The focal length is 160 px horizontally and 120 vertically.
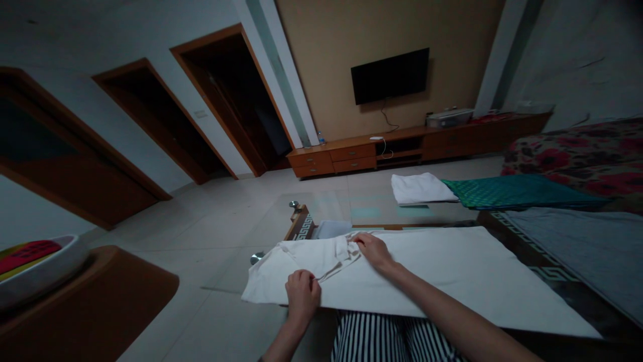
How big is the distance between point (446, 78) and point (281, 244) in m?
2.452

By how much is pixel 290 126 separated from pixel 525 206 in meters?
2.119

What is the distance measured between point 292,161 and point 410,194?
154.2 centimetres

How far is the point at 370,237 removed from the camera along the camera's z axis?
16.40 inches

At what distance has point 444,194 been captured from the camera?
0.586 meters

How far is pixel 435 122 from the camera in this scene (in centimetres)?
167.9

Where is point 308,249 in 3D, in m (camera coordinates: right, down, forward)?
(-0.052, 0.277, 0.518)

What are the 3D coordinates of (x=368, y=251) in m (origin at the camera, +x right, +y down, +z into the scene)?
(0.115, 0.221, 0.400)

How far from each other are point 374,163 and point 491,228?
1.313 metres

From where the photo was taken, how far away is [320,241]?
0.532 metres

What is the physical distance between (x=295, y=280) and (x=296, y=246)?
15.2cm

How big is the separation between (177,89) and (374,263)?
2.959 metres

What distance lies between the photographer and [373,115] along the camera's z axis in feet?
6.228

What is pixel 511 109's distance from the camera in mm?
1483

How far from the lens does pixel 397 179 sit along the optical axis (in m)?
0.768

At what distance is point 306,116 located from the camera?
6.304 feet

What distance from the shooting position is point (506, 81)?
4.724ft

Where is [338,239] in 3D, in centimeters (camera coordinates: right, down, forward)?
(4.9, 23.1, 51.9)
